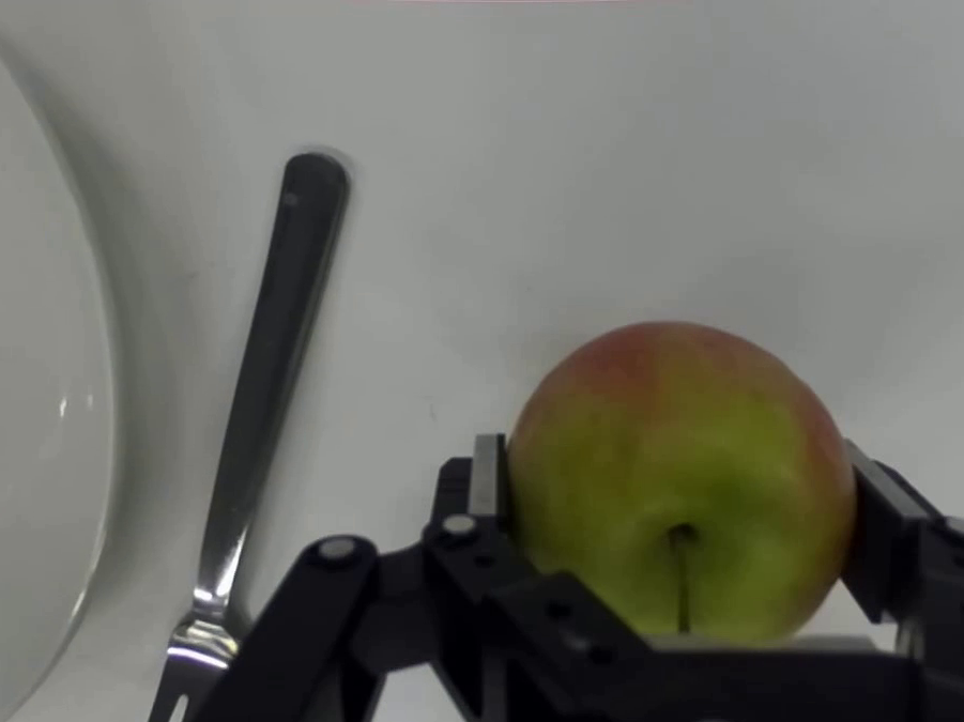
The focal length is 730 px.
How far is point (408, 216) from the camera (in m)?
0.17
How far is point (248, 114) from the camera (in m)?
0.17
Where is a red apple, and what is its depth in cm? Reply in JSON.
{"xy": [682, 449], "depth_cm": 12.9}
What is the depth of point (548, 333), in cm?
17.8
